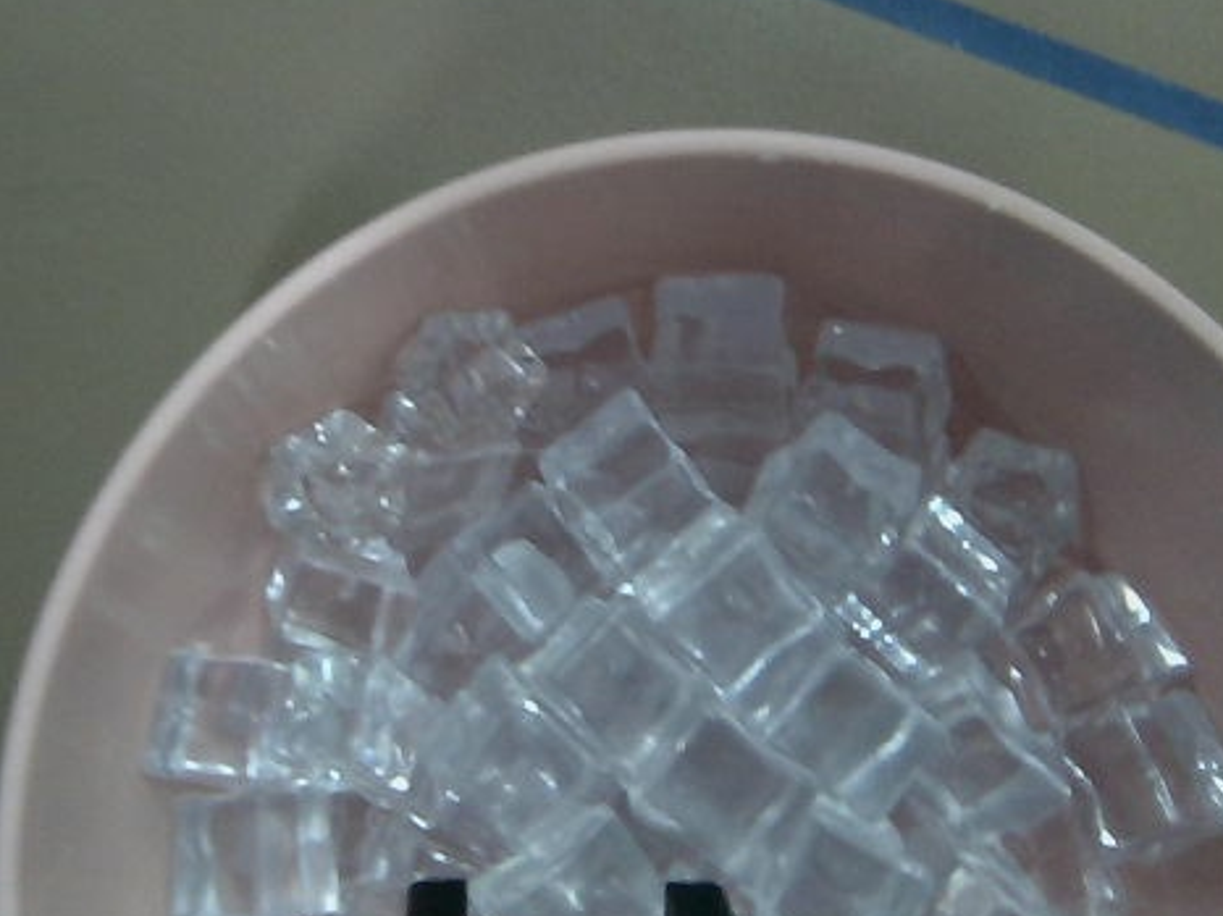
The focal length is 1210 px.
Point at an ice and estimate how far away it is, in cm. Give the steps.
Position in the image: (1093, 636)
Endpoints: (1038, 675), (1153, 612)
Apparent size = √((1153 - 1038)² + (675 - 612)²) = 131 px
Physical size ≈ 2.3 cm
Distance from the camera = focal length × physical size / apparent size = 1210 × 2.3 / 131 = 21.2 cm
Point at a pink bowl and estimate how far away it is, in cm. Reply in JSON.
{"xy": [1079, 347], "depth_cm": 19.1}
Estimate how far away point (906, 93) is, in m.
0.271
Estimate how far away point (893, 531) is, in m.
0.211
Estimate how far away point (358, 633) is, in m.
0.216
